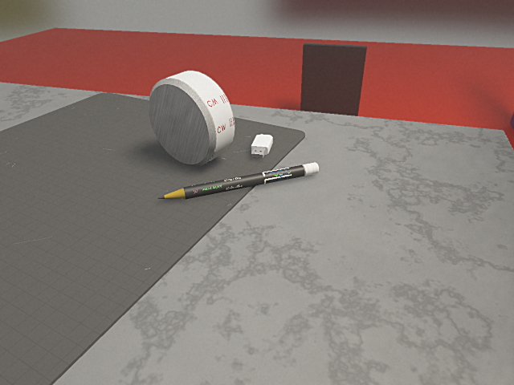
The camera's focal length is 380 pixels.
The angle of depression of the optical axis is 33 deg.
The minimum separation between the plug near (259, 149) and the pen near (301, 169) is 3.5 cm.
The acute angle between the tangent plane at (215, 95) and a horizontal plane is 48 deg.
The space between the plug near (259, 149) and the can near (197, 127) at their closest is 2.4 cm.
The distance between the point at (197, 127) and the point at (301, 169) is 9.9 cm.
